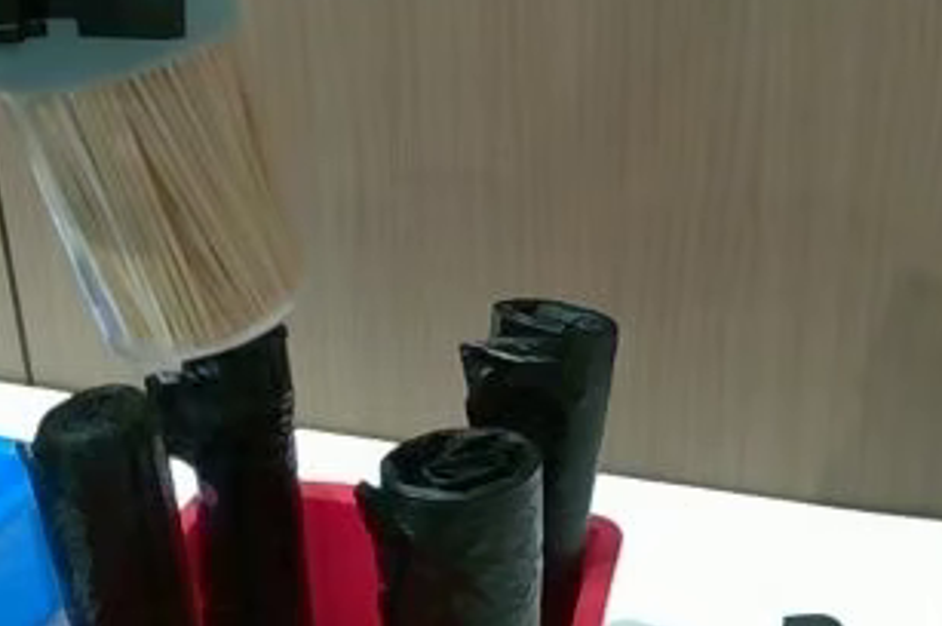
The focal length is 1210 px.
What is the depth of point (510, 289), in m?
0.644
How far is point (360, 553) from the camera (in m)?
0.515
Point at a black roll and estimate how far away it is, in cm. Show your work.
Pixel: (99, 471)
Edges: (62, 600), (187, 581)
Size in the image = √((187 - 62)² + (600 - 581)²) = 126 px
Physical size ≈ 3.7 cm
Depth = focal length × physical size / size in the image = 1210 × 3.7 / 126 = 35.5 cm
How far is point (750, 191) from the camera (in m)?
0.584
